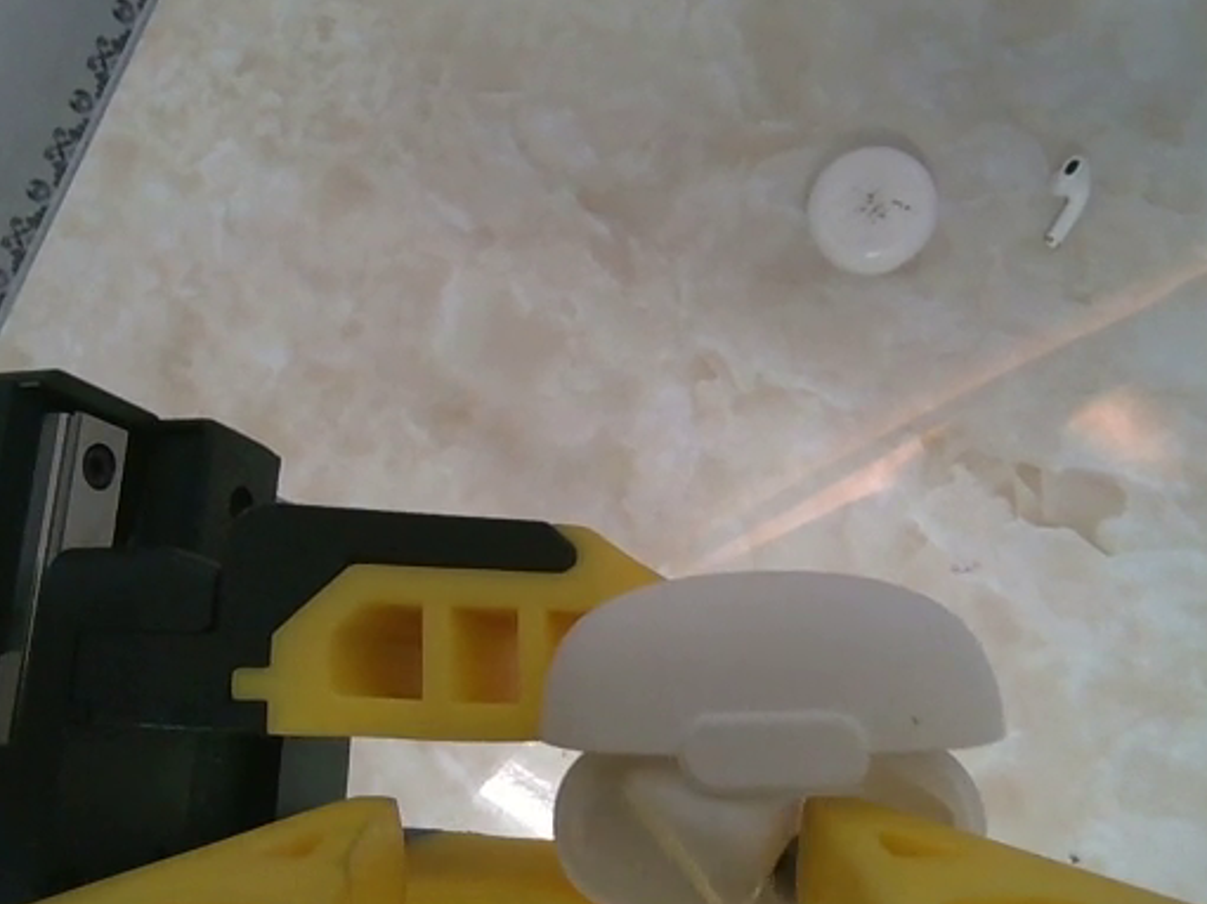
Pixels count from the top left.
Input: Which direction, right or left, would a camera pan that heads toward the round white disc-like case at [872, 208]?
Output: right
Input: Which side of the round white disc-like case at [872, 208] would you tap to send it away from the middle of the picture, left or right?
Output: left
